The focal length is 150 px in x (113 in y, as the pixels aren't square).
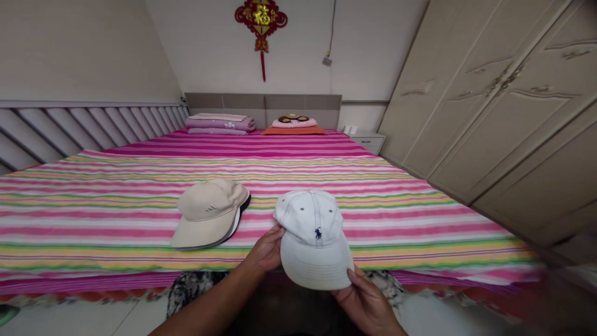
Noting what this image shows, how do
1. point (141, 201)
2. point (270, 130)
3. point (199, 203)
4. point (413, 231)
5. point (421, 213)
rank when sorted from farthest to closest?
point (270, 130), point (141, 201), point (421, 213), point (413, 231), point (199, 203)

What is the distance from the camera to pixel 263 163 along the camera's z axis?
0.917 m

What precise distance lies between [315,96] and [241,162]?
1.695 metres

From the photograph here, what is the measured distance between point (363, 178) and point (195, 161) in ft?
3.265

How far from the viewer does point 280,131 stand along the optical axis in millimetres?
1614

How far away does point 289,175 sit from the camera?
0.749 m

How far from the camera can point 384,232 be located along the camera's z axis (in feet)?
1.444

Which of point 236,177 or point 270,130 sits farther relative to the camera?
point 270,130

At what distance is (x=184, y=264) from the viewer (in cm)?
38.2

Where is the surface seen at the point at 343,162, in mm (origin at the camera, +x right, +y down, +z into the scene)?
(323, -59, 915)

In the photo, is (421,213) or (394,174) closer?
(421,213)

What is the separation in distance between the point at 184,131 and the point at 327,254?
2207 millimetres

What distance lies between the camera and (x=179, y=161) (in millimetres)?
935

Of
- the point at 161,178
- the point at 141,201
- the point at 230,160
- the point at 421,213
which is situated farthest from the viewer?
the point at 230,160

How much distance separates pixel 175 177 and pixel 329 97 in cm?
204.2

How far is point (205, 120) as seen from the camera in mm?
1660

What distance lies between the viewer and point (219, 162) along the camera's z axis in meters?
0.923

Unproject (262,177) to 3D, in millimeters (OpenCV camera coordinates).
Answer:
(-145, 52, 719)

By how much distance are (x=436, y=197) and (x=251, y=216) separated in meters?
0.724

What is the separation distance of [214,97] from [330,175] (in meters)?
2.050

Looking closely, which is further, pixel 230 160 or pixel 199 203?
pixel 230 160

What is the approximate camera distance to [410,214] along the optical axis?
49.9 centimetres

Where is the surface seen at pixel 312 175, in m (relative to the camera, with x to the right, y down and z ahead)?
(0.106, 0.037, 0.752)
